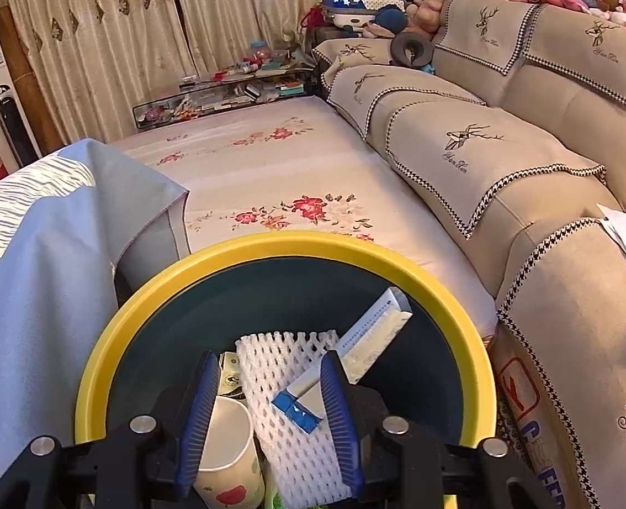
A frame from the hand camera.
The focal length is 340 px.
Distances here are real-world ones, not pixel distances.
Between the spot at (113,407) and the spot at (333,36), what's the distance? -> About 215.4 centimetres apart.
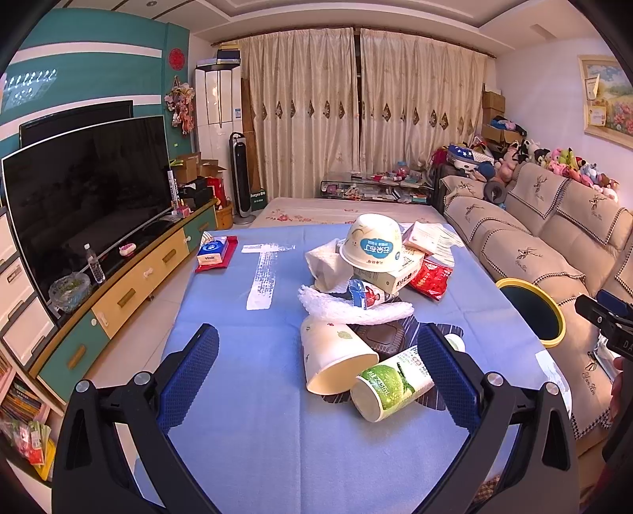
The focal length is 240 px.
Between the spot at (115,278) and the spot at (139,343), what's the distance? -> About 39.7 centimetres apart.
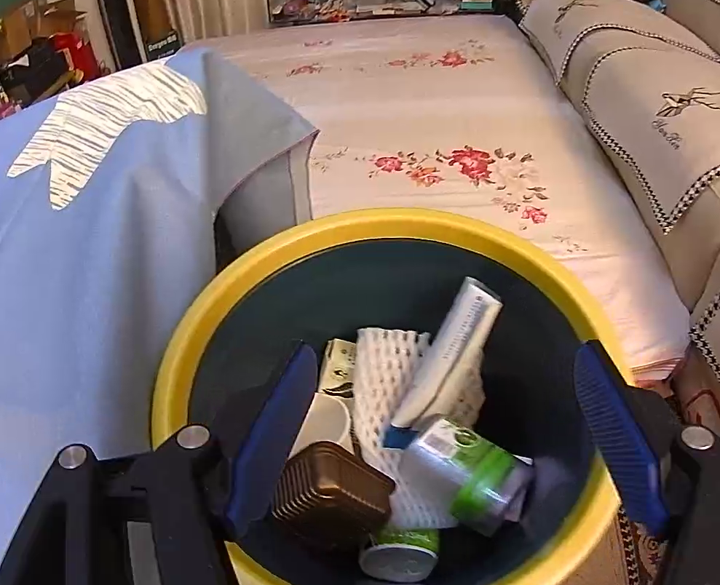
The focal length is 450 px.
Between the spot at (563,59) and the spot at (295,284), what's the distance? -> About 129.4 centimetres apart.
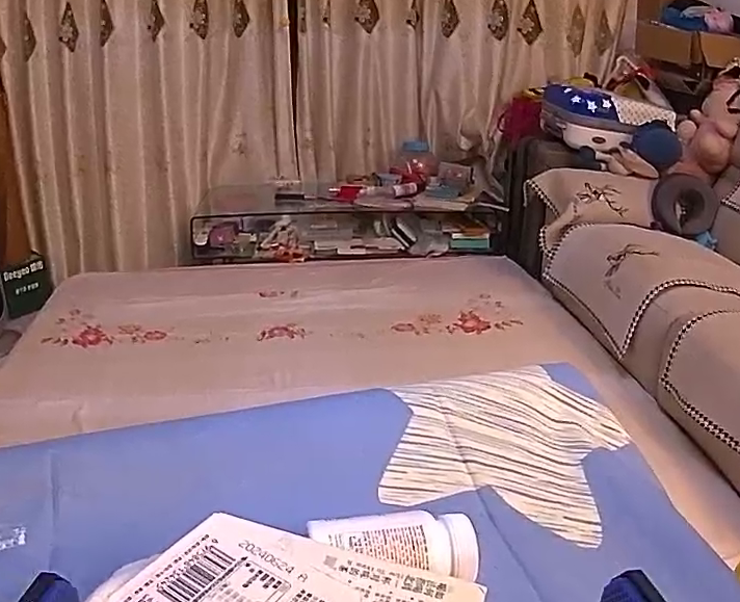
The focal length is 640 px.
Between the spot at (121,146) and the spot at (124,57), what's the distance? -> About 38.7 centimetres apart.
